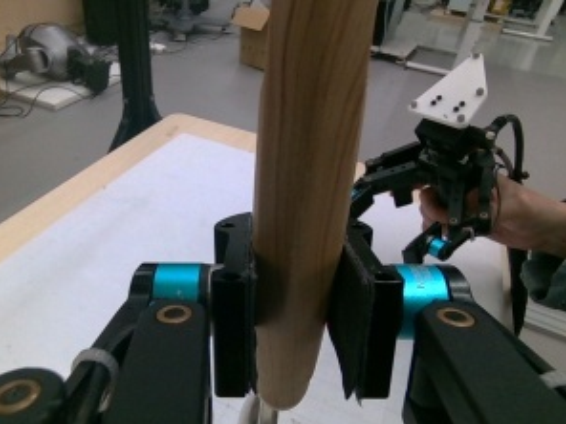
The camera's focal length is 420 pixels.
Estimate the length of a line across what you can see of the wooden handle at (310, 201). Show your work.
True span ≈ 1.8 cm
Endpoints: (256, 196), (347, 206)
Span in the image = sqrt((347 - 256)^2 + (206 - 196)^2) = 92 px
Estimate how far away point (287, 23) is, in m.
0.068
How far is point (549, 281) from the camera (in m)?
0.397
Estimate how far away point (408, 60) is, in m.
3.417
